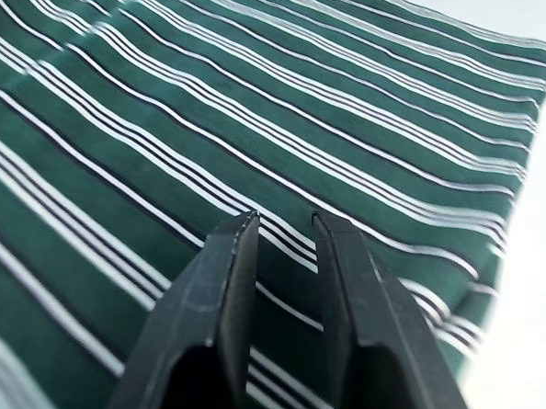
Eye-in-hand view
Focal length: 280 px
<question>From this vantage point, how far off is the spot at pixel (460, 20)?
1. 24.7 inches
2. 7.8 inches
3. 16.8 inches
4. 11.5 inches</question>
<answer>2. 7.8 inches</answer>
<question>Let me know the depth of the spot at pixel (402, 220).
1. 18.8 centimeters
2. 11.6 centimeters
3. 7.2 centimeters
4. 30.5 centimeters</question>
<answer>2. 11.6 centimeters</answer>
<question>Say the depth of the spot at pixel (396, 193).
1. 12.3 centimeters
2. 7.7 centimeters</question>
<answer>1. 12.3 centimeters</answer>
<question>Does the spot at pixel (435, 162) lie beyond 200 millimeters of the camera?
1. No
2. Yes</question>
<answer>1. No</answer>
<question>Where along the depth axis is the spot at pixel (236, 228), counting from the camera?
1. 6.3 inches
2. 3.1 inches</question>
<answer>2. 3.1 inches</answer>
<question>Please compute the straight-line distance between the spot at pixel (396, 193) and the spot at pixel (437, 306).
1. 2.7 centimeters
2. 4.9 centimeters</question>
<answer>2. 4.9 centimeters</answer>
